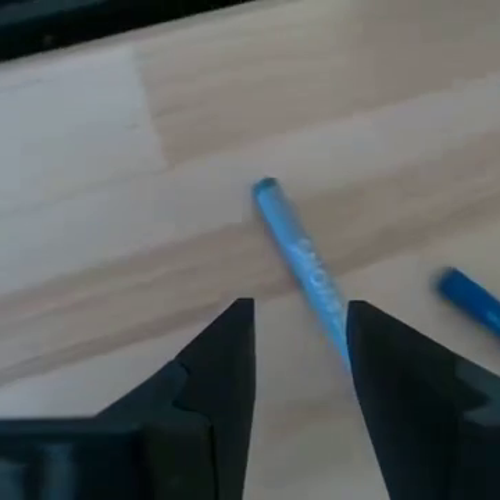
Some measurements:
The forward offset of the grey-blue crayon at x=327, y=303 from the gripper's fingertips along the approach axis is 0.6 in.
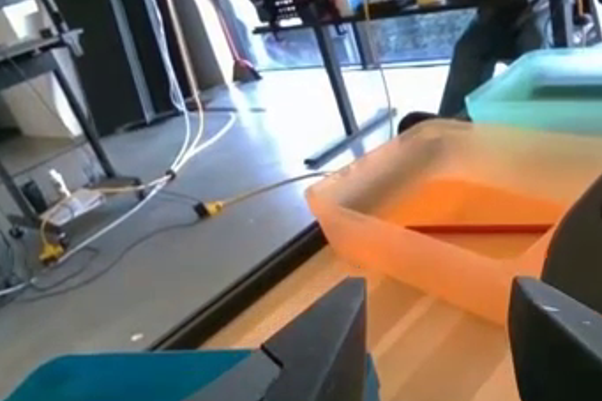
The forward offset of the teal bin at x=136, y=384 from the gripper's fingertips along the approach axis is 9.2 in.
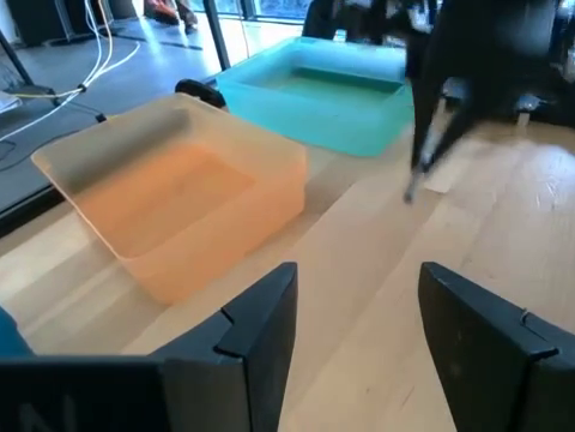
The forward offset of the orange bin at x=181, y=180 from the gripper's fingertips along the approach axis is 14.2 in.
